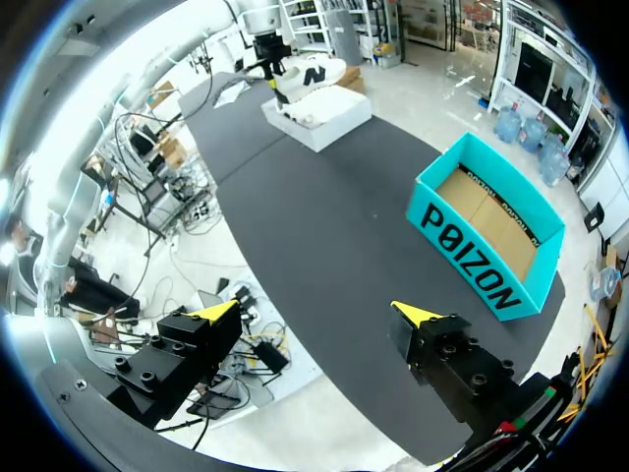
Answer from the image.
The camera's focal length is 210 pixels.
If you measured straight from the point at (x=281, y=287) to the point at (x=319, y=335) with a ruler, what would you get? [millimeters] Approx. 157 millimeters.
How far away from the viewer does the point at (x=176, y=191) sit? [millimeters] Approx. 1817 millimeters.
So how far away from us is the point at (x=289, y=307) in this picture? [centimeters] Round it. Approx. 49 centimeters.
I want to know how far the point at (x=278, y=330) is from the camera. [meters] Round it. Approx. 1.08 meters.
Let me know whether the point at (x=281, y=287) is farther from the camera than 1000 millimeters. No.
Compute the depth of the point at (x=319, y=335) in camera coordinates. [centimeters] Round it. Approx. 44 centimeters.
